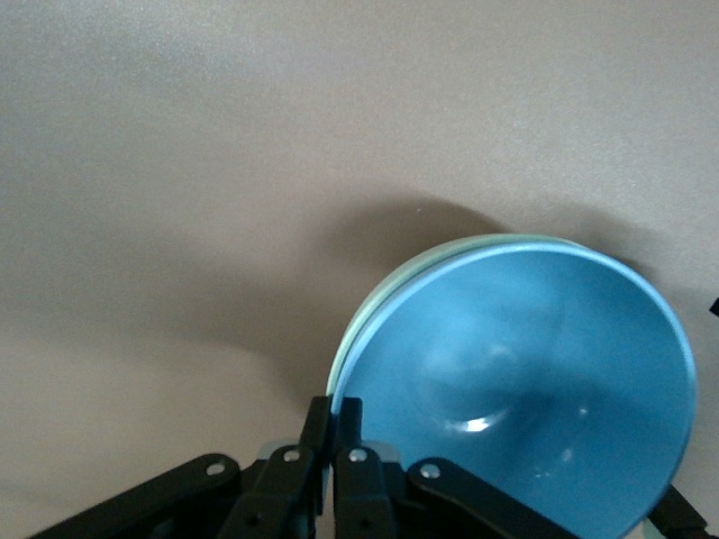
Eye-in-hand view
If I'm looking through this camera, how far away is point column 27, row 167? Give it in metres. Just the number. 0.187
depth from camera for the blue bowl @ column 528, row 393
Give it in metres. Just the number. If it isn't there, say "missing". 0.196
